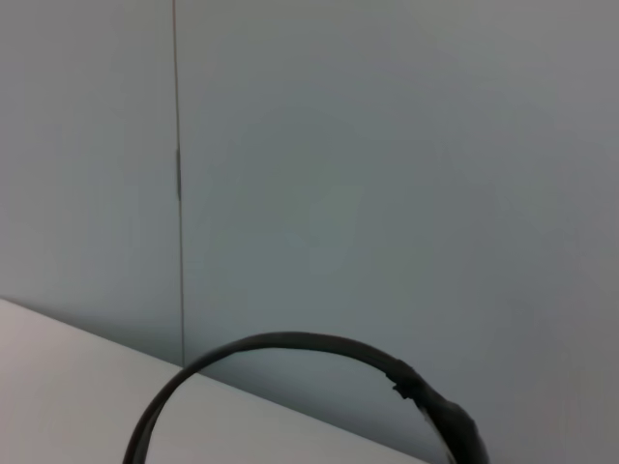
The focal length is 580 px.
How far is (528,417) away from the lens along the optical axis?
395mm

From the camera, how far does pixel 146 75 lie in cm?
53.6

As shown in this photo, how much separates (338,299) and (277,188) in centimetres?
10.4

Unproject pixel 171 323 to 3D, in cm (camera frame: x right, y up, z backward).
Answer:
(-14.1, -8.8, -57.5)

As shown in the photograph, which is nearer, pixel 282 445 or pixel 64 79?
pixel 282 445

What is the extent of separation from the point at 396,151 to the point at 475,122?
60 millimetres

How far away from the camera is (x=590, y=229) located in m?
0.353

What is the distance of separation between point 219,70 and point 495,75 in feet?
0.763

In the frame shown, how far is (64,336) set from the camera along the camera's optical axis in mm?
606

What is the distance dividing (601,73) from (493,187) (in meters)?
0.089

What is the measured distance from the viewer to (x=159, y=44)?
52.2cm

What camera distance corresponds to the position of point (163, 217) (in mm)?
555

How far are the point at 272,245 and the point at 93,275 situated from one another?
0.239 m

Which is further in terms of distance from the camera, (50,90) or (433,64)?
(50,90)

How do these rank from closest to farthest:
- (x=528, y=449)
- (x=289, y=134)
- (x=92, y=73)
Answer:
1. (x=528, y=449)
2. (x=289, y=134)
3. (x=92, y=73)

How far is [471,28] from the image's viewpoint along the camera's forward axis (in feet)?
1.216

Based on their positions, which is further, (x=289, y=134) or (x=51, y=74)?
(x=51, y=74)

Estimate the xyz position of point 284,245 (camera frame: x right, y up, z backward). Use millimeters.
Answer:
(-26, -10, -485)

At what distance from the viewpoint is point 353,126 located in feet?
1.411

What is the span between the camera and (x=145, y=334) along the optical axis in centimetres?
59.7

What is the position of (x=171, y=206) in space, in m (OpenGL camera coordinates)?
(-0.135, 0.025, -0.548)

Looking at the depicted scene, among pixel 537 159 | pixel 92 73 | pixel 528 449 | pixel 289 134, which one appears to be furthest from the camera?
pixel 92 73

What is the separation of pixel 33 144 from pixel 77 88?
96 mm
